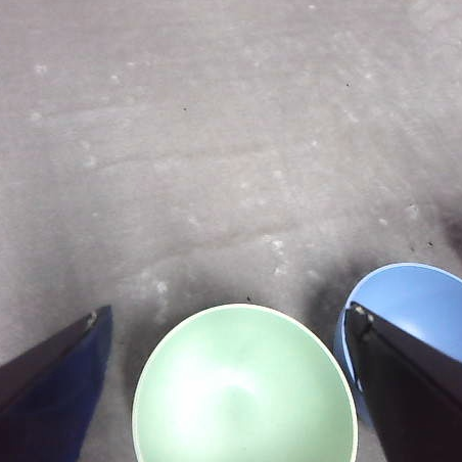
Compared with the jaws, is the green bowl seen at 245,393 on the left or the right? Right
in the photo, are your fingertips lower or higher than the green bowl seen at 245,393 Higher
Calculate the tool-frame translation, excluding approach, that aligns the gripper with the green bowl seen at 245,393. 0.013 m to the right, 0.195 m down
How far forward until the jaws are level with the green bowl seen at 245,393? 0.199 m
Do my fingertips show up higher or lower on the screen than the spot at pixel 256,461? Higher
